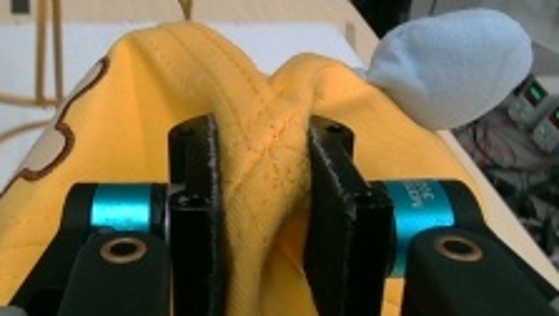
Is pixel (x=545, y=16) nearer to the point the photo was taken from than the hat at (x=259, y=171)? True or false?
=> false
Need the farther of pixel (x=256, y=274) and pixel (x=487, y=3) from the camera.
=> pixel (x=487, y=3)
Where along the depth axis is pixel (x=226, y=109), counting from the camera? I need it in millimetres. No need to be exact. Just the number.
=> 99
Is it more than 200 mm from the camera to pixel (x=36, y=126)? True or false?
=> true
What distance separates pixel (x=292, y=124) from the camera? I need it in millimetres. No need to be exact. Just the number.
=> 96
